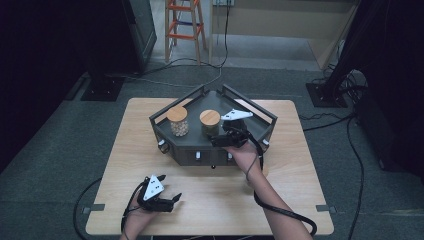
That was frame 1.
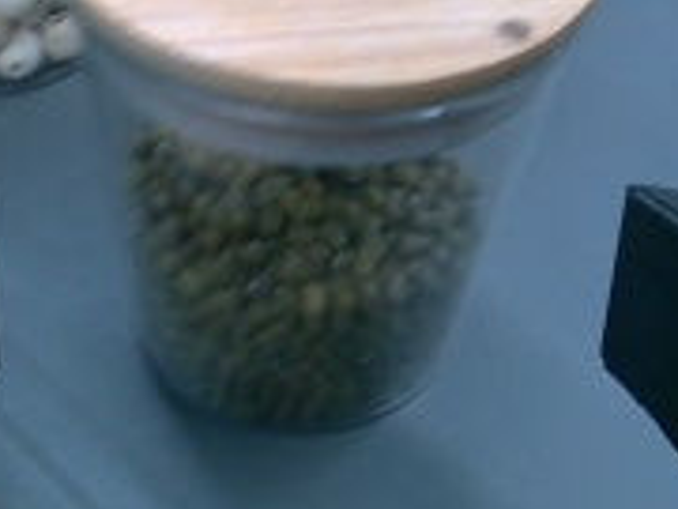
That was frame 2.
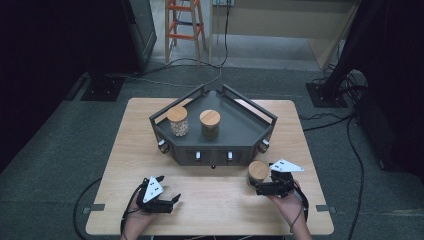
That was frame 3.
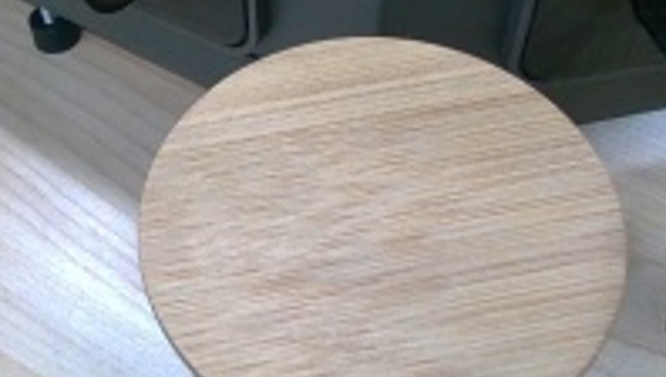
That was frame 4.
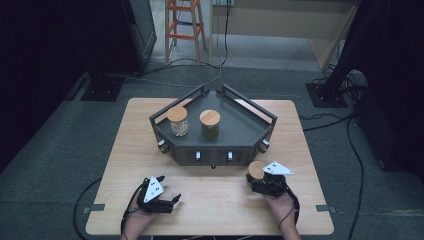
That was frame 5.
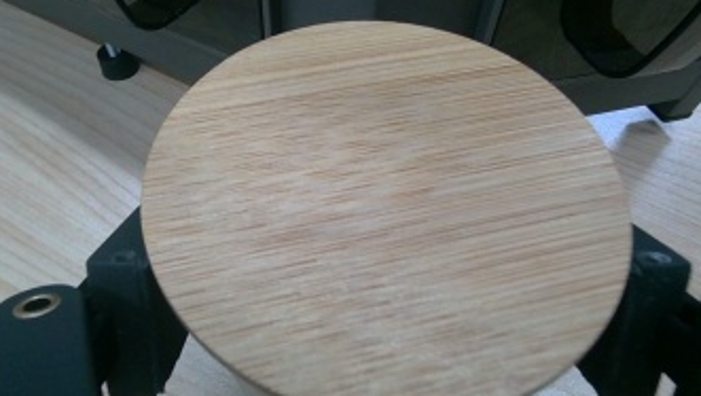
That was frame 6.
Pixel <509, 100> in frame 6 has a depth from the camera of 0.070m.
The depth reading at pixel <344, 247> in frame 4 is 0.097m.
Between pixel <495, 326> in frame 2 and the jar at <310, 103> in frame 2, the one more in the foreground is the jar at <310, 103> in frame 2.
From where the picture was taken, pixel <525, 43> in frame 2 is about 0.080m away.
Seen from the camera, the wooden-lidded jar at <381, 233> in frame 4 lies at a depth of 0.098m.
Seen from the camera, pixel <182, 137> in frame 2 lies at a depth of 0.088m.
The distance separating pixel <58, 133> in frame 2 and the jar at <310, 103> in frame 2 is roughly 0.111m.
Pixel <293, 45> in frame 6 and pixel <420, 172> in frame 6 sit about 0.030m from each other.
